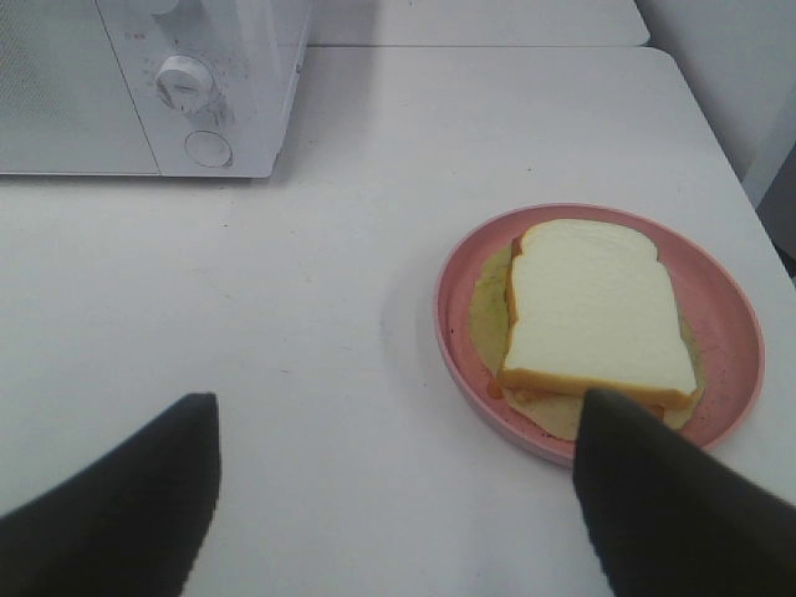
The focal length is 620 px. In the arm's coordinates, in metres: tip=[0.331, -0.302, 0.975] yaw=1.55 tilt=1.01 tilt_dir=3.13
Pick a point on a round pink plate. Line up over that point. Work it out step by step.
Round pink plate: at (460, 312)
Where the gripper would land: below the image
Gap right in the image ≈ 0.046 m
Gap up in the image ≈ 0.188 m
Image right, in the arm's axes = (cos(yaw), sin(yaw)) = (cos(1.55), sin(1.55)) = (0.021, 1.000)
Image up, in the arm's axes = (-sin(yaw), cos(yaw)) = (-1.000, 0.021)
Move = gap right · image right + gap up · image up = 0.046 · (0.021, 1.000) + 0.188 · (-1.000, 0.021) = (-0.187, 0.050) m
New position = tip + move = (0.331, -0.302) + (-0.187, 0.050) = (0.144, -0.252) m
Length of the move = √((-0.187)² + 0.050²) = 0.194 m
Lined up before the move (within 0.02 m)? 0.194 ≥ 0.02, so no
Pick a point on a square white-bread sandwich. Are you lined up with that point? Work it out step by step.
Square white-bread sandwich: at (597, 312)
Where the gripper would land: below the image
Gap right in the image ≈ 0.125 m
Gap up in the image ≈ 0.162 m
Image right, in the arm's axes = (cos(yaw), sin(yaw)) = (cos(1.55), sin(1.55)) = (0.021, 1.000)
Image up, in the arm's axes = (-sin(yaw), cos(yaw)) = (-1.000, 0.021)
Move = gap right · image right + gap up · image up = 0.125 · (0.021, 1.000) + 0.162 · (-1.000, 0.021) = (-0.159, 0.128) m
New position = tip + move = (0.331, -0.302) + (-0.159, 0.128) = (0.172, -0.174) m
Length of the move = √((-0.159)² + 0.128²) = 0.204 m
Lined up (within 0.02 m)? 0.204 ≥ 0.02, so no
